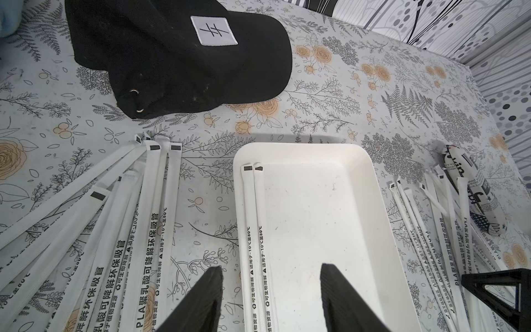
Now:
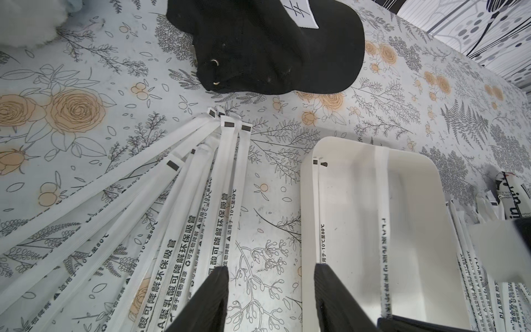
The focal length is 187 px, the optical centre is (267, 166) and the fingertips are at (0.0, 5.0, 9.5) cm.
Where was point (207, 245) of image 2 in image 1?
[137, 266]
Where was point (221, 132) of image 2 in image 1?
[147, 155]
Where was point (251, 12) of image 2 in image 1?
[157, 42]
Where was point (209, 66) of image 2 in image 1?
[128, 96]
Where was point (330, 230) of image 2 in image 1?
[269, 231]
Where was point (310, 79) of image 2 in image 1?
[235, 91]
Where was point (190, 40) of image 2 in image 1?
[108, 76]
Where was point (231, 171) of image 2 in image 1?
[161, 191]
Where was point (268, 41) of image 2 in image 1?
[182, 65]
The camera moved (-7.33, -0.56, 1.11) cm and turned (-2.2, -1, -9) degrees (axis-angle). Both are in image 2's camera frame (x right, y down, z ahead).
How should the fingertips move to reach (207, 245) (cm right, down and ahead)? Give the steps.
Same point in image 1: (137, 266)
Lens distortion: small
Corrected for the turn = (137, 266) rotated by (2.2, 1, 9) degrees = (131, 235)
Shift in x = 131 - 207 = -76 px
Pixels from centre = 131 - 267 = -136 px
Depth = (focal length * move right - pixels from centre * move ahead) / shift = (187 * (-7.33) - (-136) * 1.11) / (-76) = (-1370.71 - (-150.96)) / (-76) = -1219.75 / (-76) = 16.0 cm
Right of the camera: about -5.2 cm
Down from the camera: about 6.4 cm
Offset = (right, down, depth) - fingertips = (-5.2, 6.4, 16.0) - (0.0, 5.0, 9.5) = (-5.2, 1.4, 6.5) cm
Between the fingers? no
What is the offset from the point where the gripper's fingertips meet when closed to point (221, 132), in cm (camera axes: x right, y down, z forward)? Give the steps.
Same point in image 1: (147, 155)
Lens distortion: small
Corrected for the turn = (147, 155) rotated by (2.2, 1, 9) degrees = (155, 130)
Shift in x = 155 - 221 = -66 px
Pixels from centre = 155 - 267 = -112 px
Depth = (focal length * move right - pixels from centre * move ahead) / shift = (187 * (-7.33) - (-112) * 1.11) / (-66) = (-1370.71 - (-124.32)) / (-66) = -1246.39 / (-66) = 18.9 cm
Right of the camera = (x - centre x) * depth / focal length = (221 - 267) * 18.9 / 187 = -4.6 cm
Down from the camera = (y - centre y) * depth / focal length = (132 - 166) * 18.9 / 187 = -3.4 cm
Offset = (right, down, depth) - fingertips = (-4.6, -3.4, 18.9) - (0.0, 5.0, 9.5) = (-4.6, -8.4, 9.4) cm
Between the fingers? no
